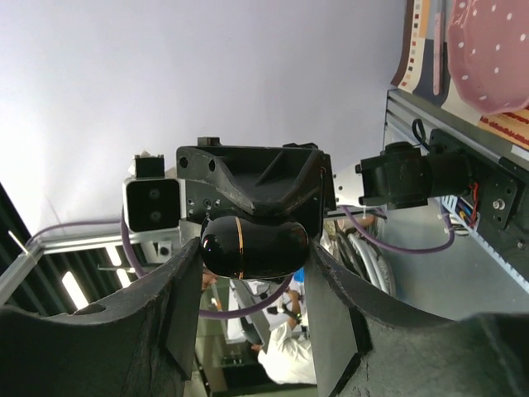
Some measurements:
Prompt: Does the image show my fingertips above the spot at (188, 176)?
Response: No.

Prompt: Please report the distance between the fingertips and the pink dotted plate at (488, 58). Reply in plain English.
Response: About 40.5 cm straight-line.

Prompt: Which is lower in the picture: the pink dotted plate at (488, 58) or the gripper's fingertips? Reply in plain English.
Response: In the picture, the gripper's fingertips appear lower than the pink dotted plate at (488, 58).

